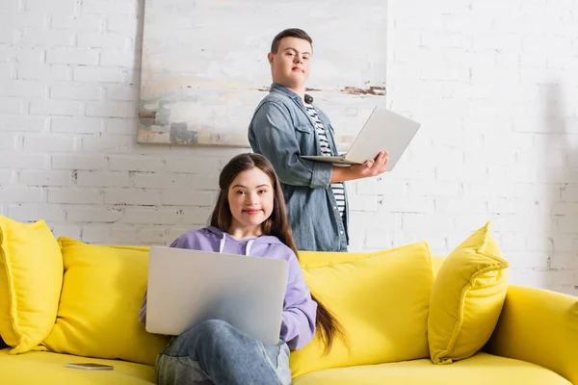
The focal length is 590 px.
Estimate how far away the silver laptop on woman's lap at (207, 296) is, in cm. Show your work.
Endpoints: (146, 289), (283, 303)
Real size: about 35.6 cm
Apparent size = sqrt((283 - 146)^2 + (303 - 289)^2) = 138 px
Distance from the camera = focal length * real size / apparent size = 590 * 35.6 / 138 = 152.2 cm
